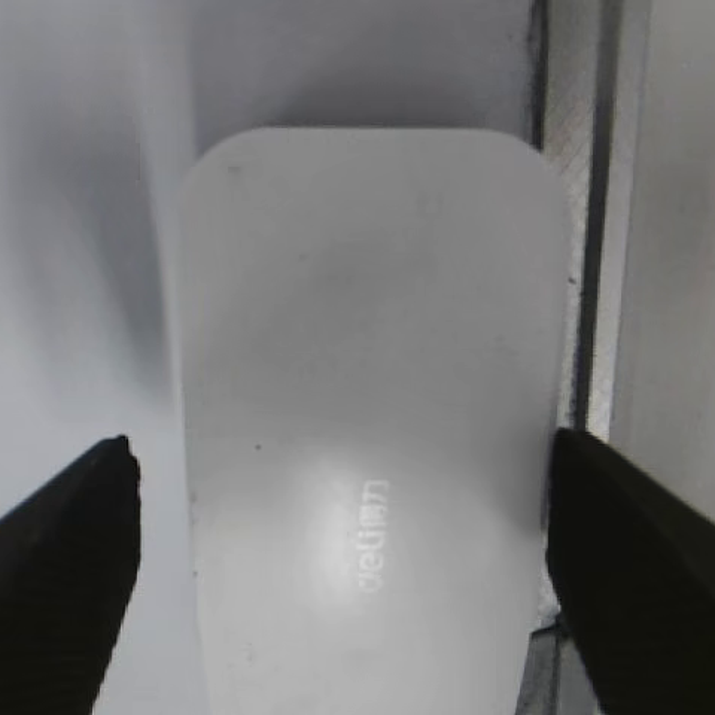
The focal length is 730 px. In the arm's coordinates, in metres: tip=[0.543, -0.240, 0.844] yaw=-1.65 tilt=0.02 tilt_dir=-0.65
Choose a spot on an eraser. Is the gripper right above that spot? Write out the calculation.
Eraser: at (364, 326)
Where the gripper would land: (342, 463)
Error right in the picture ≈ 0.003 m
Error up in the picture ≈ 0.023 m
Picture right, in the arm's axes = (cos(yaw), sin(yaw)) = (cos(-1.65), sin(-1.65)) = (-0.079, -0.997)
Picture up, in the arm's axes = (-sin(yaw), cos(yaw)) = (0.997, -0.079)
Move = error right × picture right + error up × picture up = 0.003 × (-0.079, -0.997) + 0.023 × (0.997, -0.079) = (0.023, -0.005) m
Goal = tip + move = (0.543, -0.240) + (0.023, -0.005) = (0.566, -0.245) m
Distance to move = √(0.023² + (-0.005)²) = 0.024 m
Lined up (within 0.02 m)? 0.024 ≥ 0.02, so no
